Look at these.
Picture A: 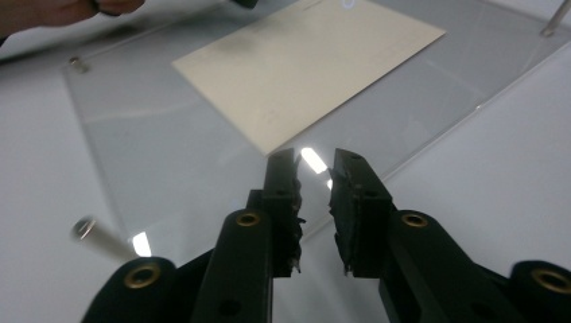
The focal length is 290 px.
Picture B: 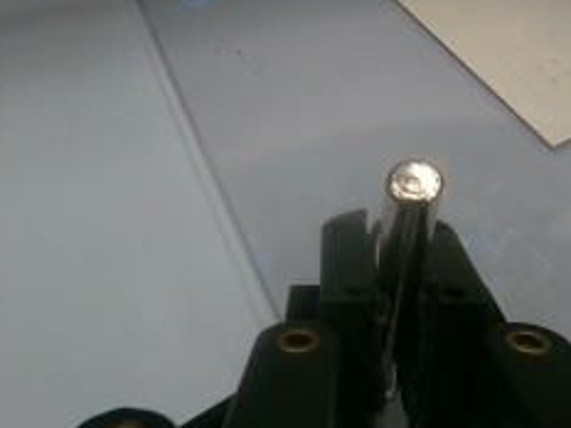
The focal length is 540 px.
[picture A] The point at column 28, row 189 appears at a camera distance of 18.1 cm.
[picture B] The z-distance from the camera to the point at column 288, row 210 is 14.0 cm.
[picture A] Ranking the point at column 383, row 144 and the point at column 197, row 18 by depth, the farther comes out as the point at column 197, row 18.
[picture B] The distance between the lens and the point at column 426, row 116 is 15.5 cm.
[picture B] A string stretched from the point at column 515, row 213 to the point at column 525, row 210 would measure 0.3 cm.
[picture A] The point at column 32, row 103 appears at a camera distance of 23.3 cm.
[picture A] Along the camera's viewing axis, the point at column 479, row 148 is 16.8 cm out.
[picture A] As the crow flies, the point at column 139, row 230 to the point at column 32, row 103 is 16.9 cm.
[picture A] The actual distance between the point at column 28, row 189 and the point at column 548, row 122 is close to 32.1 cm.
